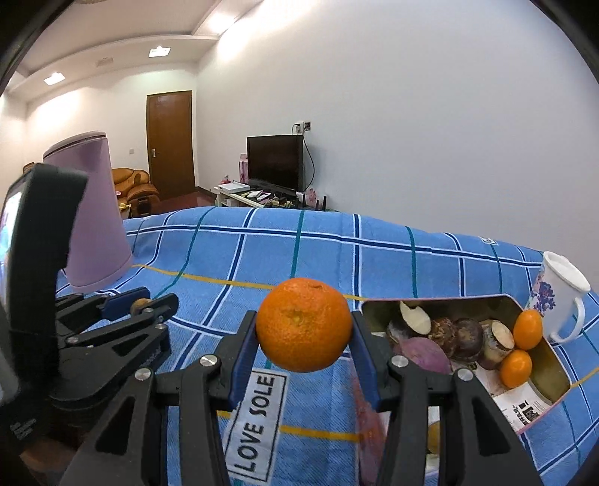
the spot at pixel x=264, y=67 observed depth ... 1.698 m.
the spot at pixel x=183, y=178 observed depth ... 3.805 m.
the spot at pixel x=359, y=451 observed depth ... 0.111 m.
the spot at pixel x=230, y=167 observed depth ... 2.779 m.
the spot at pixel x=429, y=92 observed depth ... 0.854 m.
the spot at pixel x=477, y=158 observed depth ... 0.815 m.
